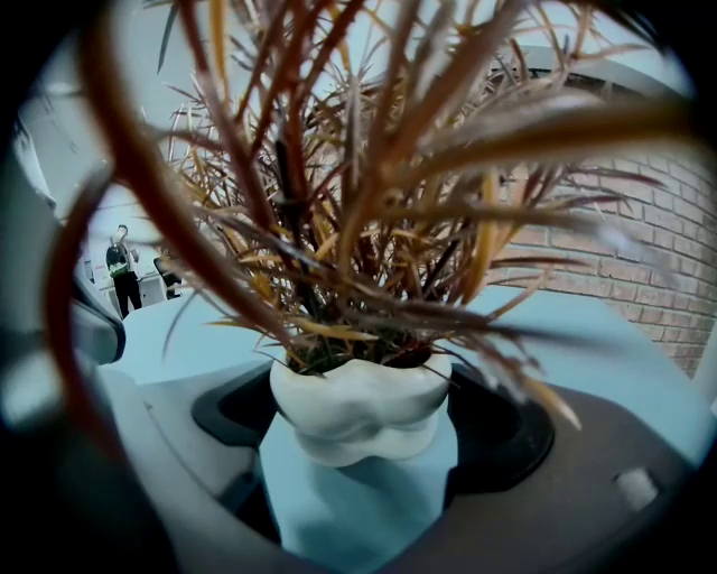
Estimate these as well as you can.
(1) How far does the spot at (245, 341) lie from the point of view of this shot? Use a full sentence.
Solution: The picture puts the spot at (245, 341) at a depth of 8.2 inches.
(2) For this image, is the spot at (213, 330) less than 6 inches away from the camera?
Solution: no
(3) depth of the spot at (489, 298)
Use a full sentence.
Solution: The picture puts the spot at (489, 298) at a depth of 11.2 inches.
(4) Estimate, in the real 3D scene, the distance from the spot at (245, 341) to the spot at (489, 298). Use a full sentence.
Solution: The distance separating the spot at (245, 341) and the spot at (489, 298) is roughly 16.7 inches.
